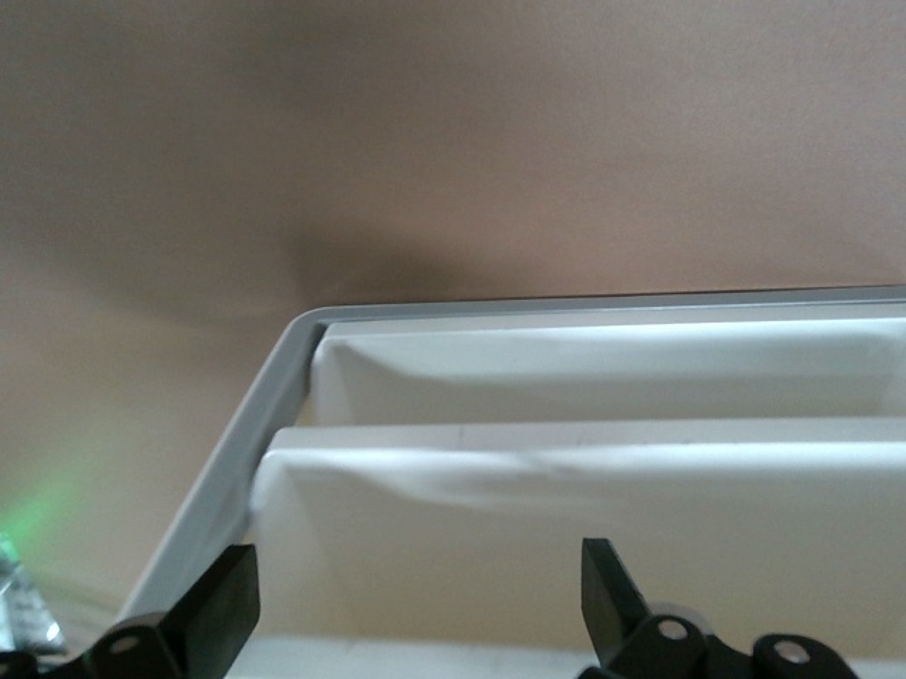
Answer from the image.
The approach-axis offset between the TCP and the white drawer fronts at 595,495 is 2 centimetres.
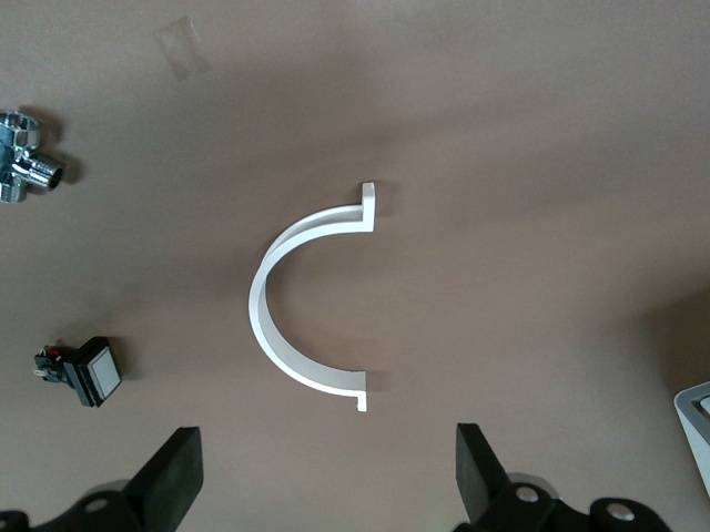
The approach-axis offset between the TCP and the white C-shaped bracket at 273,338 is 18 centimetres.
